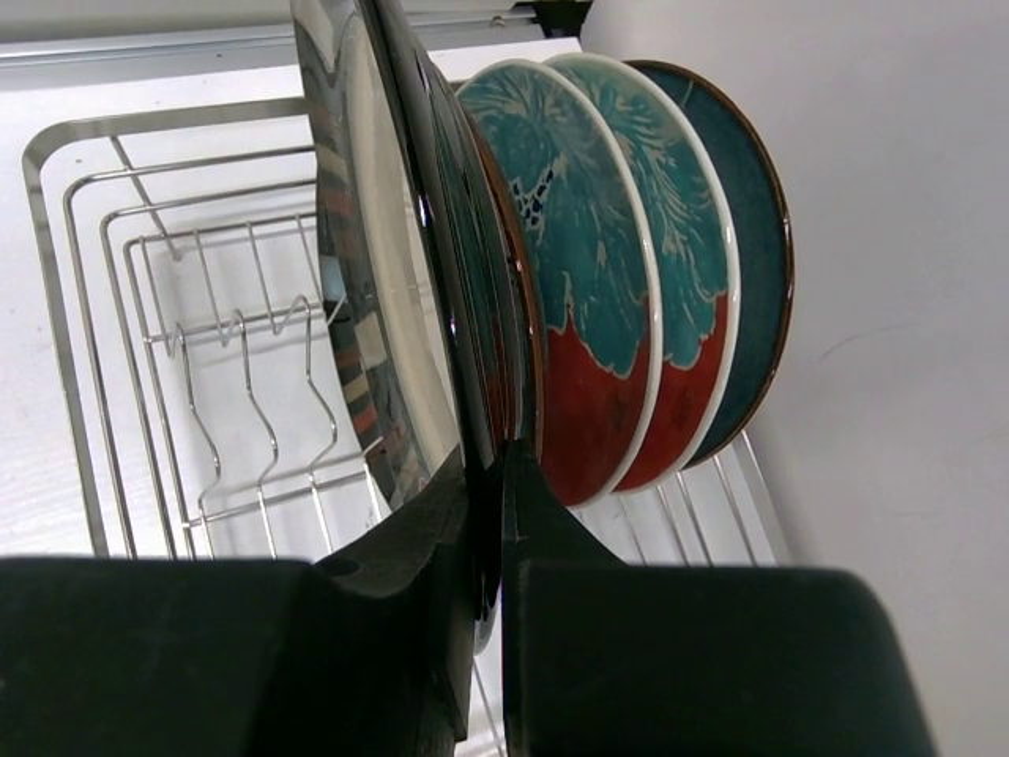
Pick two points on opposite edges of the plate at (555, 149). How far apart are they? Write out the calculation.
True size: about 17.9 cm
Edges: (532, 63), (624, 475)
Size in the image = sqrt((624 - 532)^2 + (475 - 63)^2) = 422 px
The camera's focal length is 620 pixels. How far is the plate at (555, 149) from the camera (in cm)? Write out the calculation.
Depth = focal length * true size / size in the image = 620 * 17.9 / 422 = 26.3 cm
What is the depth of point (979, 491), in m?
0.309
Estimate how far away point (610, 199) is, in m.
0.244
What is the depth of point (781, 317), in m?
0.251
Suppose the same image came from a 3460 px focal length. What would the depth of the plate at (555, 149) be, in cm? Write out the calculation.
Depth = focal length * true size / size in the image = 3460 * 17.9 / 422 = 146.8 cm
